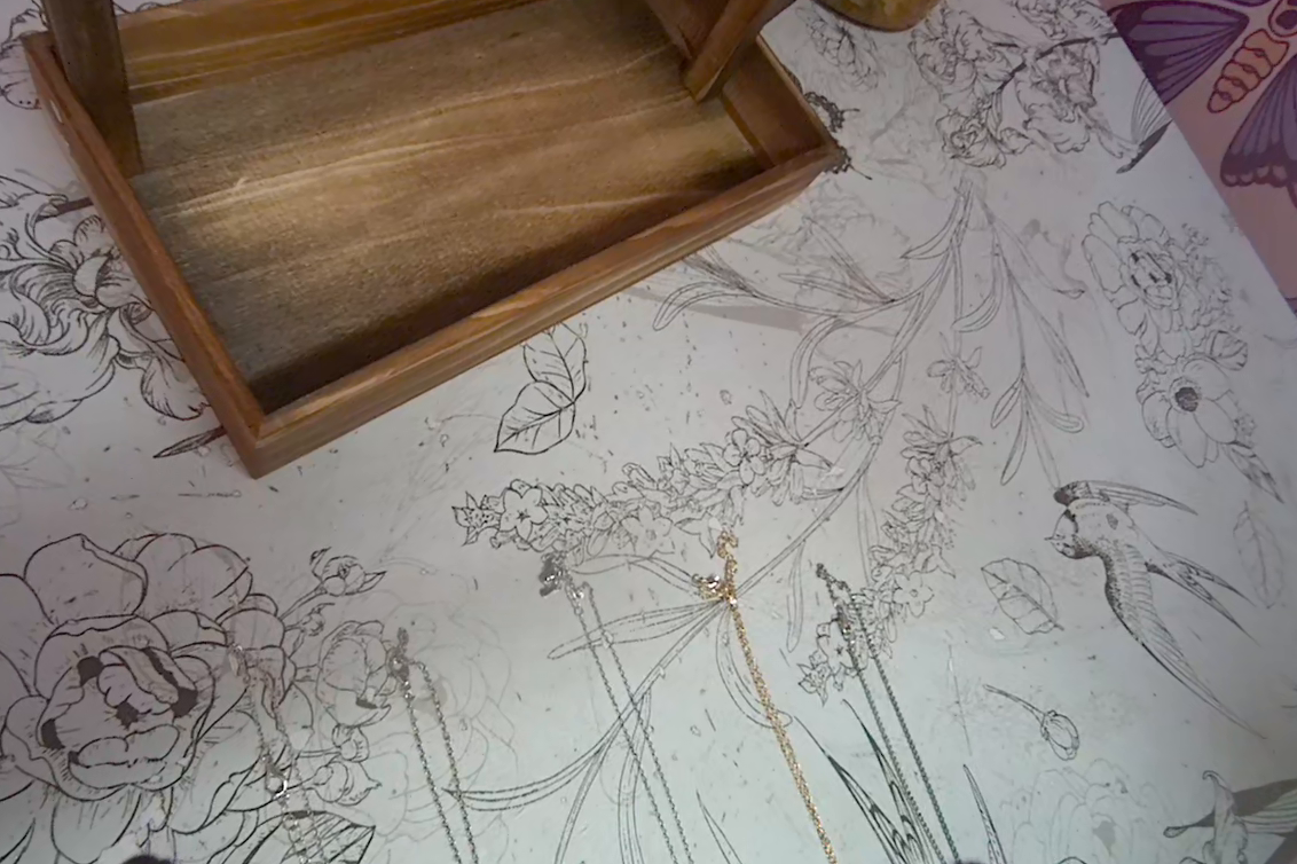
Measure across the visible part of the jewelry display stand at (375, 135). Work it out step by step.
Actual span ≈ 31.8 cm
Endpoints: (62, 135), (828, 135)
Span in the image = 828 − 62 = 766 px
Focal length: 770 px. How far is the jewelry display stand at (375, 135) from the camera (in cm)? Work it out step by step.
Distance from the camera = focal length × actual span / span in the image = 770 × 31.8 / 766 = 32.0 cm
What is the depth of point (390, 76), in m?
0.337
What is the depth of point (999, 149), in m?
0.486
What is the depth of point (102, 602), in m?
0.240
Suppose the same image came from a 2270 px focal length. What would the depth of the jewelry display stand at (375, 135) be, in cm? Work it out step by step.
Distance from the camera = focal length × actual span / span in the image = 2270 × 31.8 / 766 = 94.2 cm
